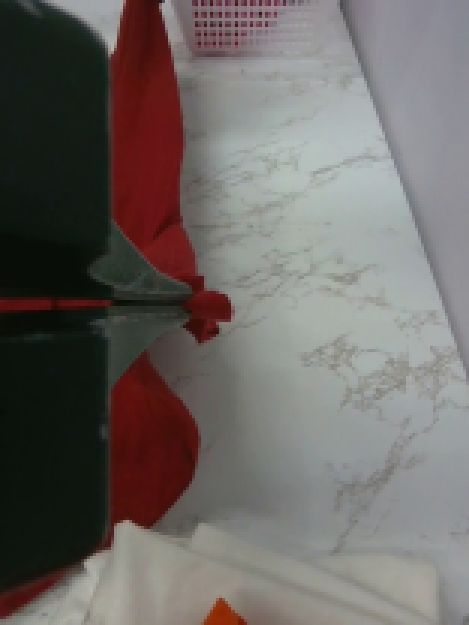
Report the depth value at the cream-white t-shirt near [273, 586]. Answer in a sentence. Along the camera's viewing axis, the cream-white t-shirt near [273, 586] is 19.3 cm out.
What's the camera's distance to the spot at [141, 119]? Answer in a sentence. The depth of the spot at [141, 119] is 42.6 cm.
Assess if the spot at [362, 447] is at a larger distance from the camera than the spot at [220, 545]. yep
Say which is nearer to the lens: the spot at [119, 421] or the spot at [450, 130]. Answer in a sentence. Of the two, the spot at [119, 421] and the spot at [450, 130], the one nearest the camera is the spot at [119, 421].
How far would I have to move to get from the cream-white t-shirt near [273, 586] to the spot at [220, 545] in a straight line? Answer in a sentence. Between the cream-white t-shirt near [273, 586] and the spot at [220, 545], the distance is 3.9 cm.
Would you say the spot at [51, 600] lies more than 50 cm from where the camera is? nope
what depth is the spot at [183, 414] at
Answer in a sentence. Seen from the camera, the spot at [183, 414] lies at a depth of 28.7 cm.
